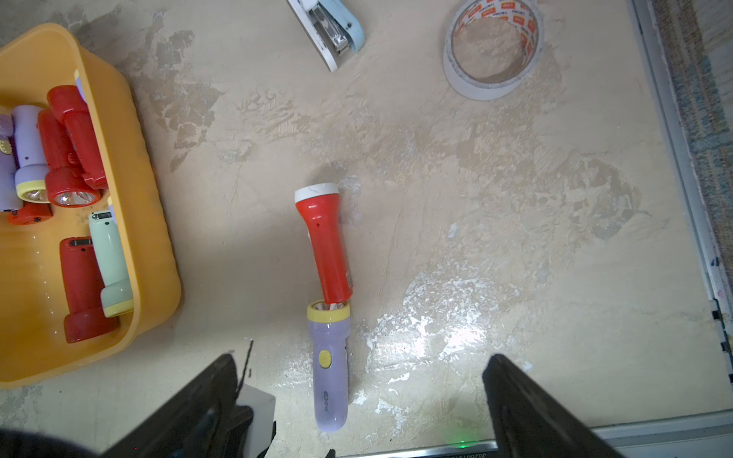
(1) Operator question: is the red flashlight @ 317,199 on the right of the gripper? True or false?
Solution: false
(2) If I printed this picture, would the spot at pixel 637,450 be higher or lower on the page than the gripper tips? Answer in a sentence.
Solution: In the picture, the spot at pixel 637,450 appears lower than the gripper tips.
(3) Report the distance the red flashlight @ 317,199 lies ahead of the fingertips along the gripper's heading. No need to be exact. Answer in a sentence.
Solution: To be level with the red flashlight @ 317,199, the gripper must still advance 18 cm.
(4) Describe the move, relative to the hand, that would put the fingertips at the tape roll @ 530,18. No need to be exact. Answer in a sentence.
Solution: My fingers reach the tape roll once I move 16 cm to the right, 15 cm up and 25 cm forward.
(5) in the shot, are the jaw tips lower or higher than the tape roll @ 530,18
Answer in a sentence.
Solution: The jaw tips are lower in the shot.
